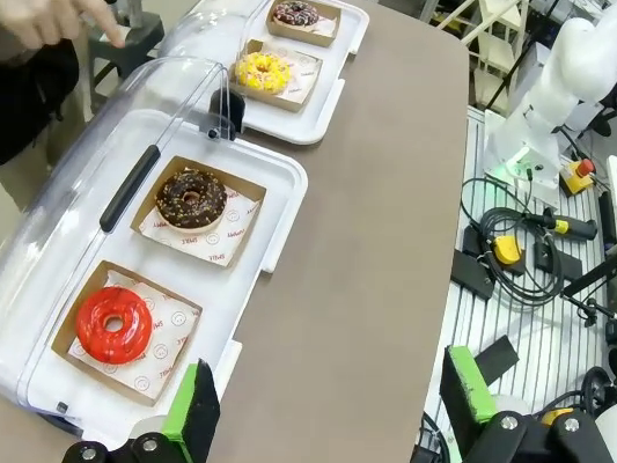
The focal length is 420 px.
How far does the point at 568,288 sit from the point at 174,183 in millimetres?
717

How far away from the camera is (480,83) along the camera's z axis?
210.2cm

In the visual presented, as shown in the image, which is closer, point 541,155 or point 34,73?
point 34,73

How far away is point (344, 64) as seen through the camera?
2.563 ft

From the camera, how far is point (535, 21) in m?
1.911

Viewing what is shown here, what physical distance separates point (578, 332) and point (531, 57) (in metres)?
1.691

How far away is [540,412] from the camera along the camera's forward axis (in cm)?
63.3

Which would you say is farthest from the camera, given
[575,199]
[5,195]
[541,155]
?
[5,195]

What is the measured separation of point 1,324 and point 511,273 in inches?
33.77

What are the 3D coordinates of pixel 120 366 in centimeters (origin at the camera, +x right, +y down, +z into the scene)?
(-21.8, 15.8, 43.9)

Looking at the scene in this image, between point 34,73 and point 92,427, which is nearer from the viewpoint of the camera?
point 92,427

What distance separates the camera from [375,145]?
0.691 meters

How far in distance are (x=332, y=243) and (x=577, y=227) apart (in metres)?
0.668

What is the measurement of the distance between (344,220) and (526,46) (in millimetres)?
2005

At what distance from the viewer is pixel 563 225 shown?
2.785 ft

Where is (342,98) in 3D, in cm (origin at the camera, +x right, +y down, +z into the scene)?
(6.2, -23.9, 73.0)

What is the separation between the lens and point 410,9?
256.9 cm

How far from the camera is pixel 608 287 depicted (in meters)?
0.844

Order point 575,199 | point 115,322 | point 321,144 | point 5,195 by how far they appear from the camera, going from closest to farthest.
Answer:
1. point 115,322
2. point 321,144
3. point 575,199
4. point 5,195

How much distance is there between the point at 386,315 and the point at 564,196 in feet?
2.370

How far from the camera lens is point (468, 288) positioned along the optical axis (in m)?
0.761

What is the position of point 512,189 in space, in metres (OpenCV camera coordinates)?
(0.484, -0.101, 0.913)
